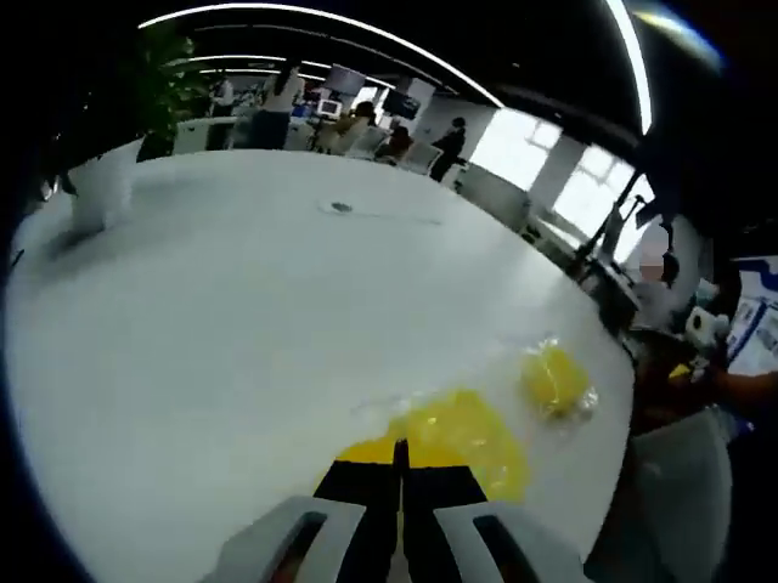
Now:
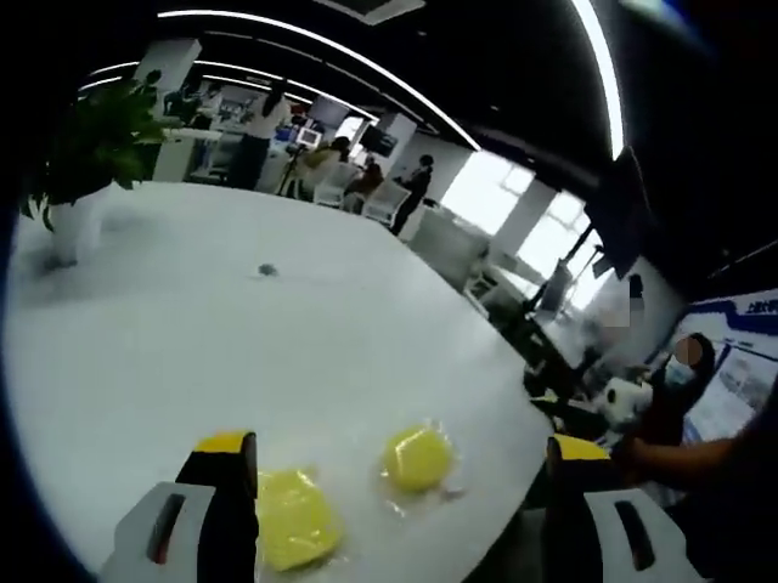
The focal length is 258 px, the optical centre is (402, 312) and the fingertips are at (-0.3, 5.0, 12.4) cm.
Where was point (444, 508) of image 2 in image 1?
[584, 426]
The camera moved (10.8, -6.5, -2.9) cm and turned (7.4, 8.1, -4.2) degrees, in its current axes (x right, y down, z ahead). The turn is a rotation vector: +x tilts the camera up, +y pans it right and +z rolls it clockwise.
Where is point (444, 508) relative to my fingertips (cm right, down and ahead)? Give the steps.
Match in image 1: (584, 426)
Lens distortion: too large to triangulate
Depth ≈ 25.2 cm
Right of the camera ≈ 5.3 cm
Down from the camera ≈ 24.6 cm
From the fingertips = (right, down, depth) - fingertips = (5.3, 24.6, 25.2) - (-0.3, 5.0, 12.4) = (5.6, 19.6, 12.8) cm
Between the fingers? no
